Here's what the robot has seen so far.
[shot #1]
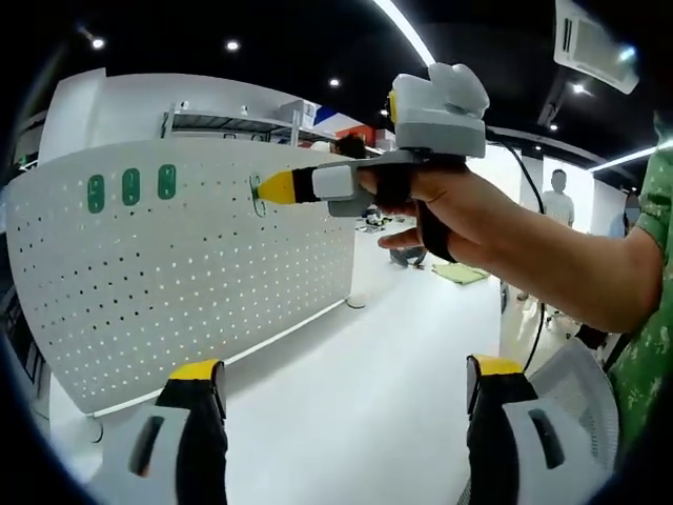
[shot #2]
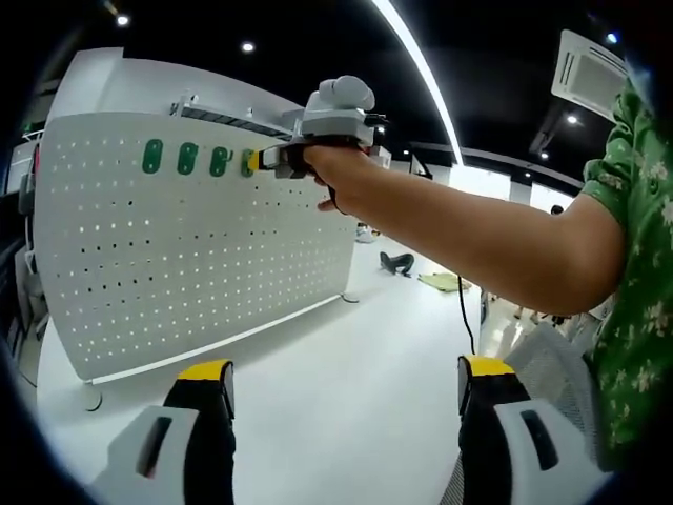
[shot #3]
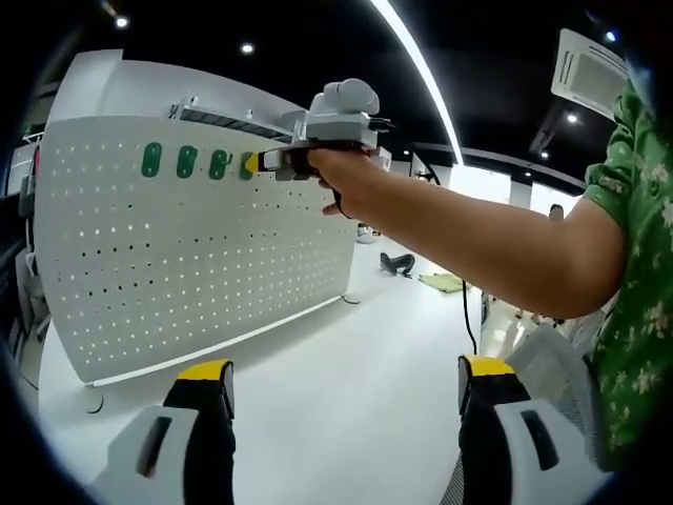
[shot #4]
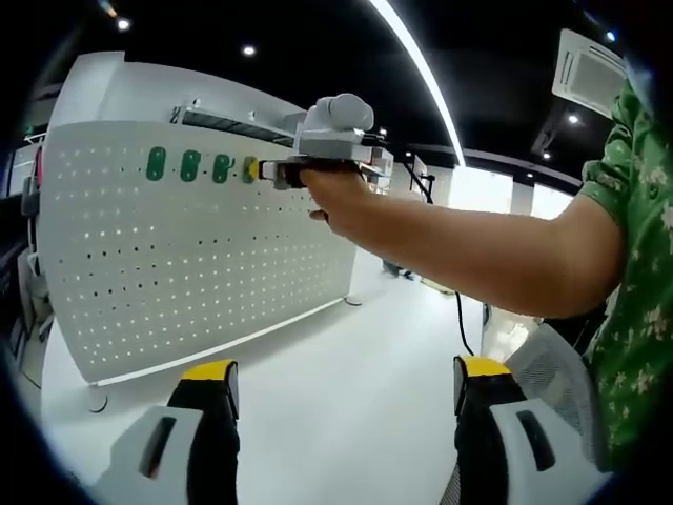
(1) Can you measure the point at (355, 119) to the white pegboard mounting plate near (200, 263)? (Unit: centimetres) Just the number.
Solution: 28.8
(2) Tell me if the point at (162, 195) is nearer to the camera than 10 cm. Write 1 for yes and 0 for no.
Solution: 0
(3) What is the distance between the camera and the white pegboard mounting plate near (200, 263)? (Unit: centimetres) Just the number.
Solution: 28.9
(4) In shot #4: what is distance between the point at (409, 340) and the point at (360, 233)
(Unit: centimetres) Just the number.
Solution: 38.0
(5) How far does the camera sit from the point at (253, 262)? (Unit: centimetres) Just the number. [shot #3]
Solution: 37.5
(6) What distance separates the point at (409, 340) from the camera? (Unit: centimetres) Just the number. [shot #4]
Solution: 48.9
